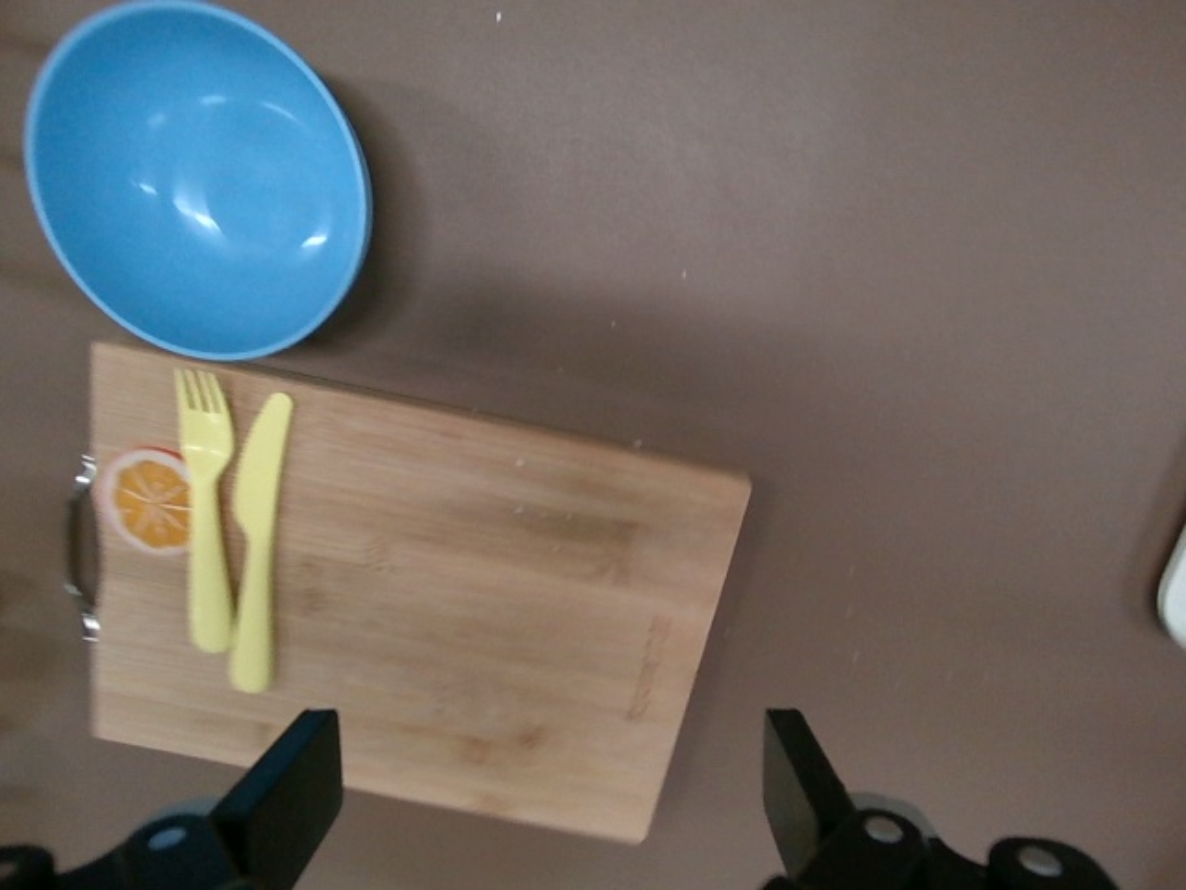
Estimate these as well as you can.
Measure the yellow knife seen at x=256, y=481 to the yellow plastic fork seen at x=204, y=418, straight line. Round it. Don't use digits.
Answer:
Four centimetres
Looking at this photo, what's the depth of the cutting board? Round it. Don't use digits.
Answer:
Thirty-eight centimetres
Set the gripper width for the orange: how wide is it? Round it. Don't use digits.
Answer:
Five centimetres
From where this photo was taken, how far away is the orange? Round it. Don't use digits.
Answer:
Thirty-six centimetres
